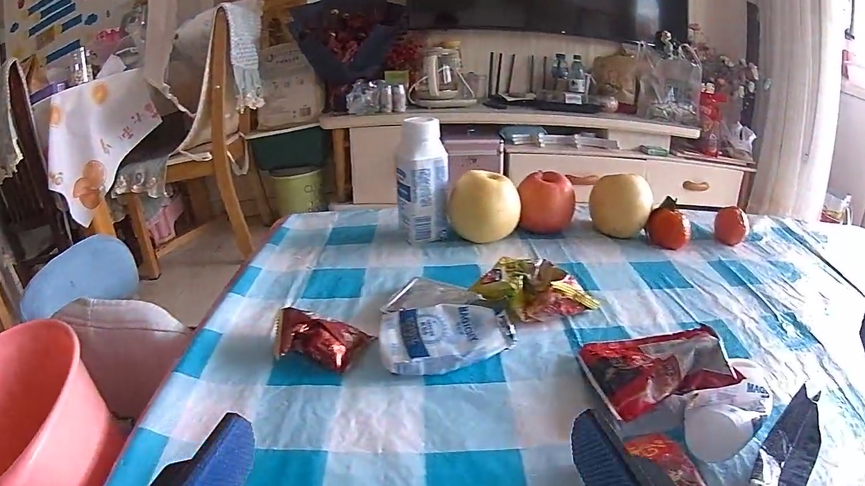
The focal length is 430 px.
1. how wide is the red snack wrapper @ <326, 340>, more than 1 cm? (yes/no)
yes
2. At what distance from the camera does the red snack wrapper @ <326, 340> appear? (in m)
0.291 m
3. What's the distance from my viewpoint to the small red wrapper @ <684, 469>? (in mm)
178 mm
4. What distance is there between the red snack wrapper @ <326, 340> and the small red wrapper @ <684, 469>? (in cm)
23.9 cm
